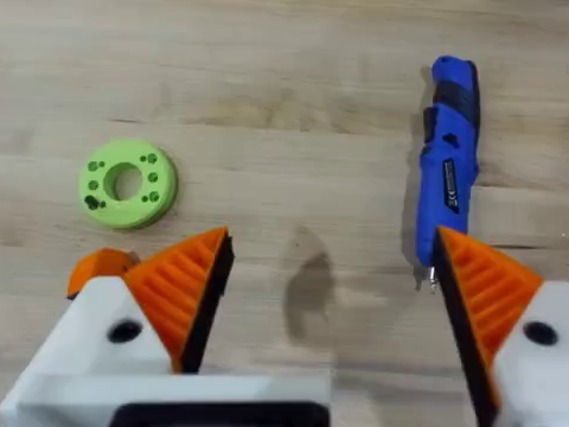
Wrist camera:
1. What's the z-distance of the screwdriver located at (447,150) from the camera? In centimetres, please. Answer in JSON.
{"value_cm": 38.2}
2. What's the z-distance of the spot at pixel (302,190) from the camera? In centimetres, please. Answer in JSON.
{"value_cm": 43.1}
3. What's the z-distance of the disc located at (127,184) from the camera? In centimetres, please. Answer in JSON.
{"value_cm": 44.9}
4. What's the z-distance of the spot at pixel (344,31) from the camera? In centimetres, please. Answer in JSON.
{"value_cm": 45.5}
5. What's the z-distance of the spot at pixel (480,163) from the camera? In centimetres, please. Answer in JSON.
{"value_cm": 41.5}
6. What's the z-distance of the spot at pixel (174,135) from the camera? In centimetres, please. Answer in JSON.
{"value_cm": 45.5}
